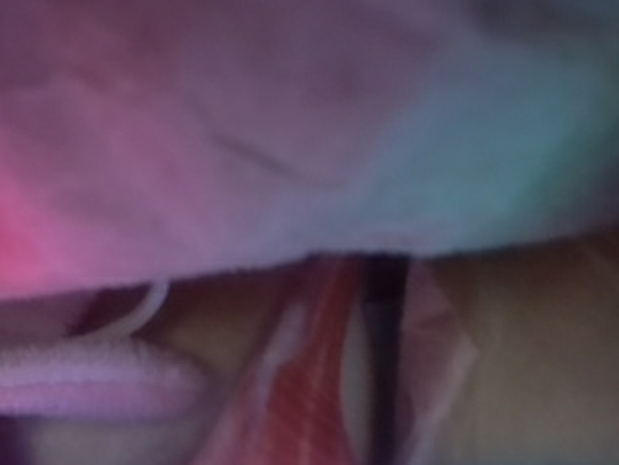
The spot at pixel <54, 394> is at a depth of 3.0 inches.
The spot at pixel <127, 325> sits 3.2 inches from the camera.
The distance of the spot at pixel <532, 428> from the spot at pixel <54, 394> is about 2.6 inches.
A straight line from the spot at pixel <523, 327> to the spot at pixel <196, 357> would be 1.9 inches long.
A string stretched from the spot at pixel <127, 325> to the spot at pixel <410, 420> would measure 1.5 inches.
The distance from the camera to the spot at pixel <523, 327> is 3.9 inches.
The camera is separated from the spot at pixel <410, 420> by 3.0 inches.
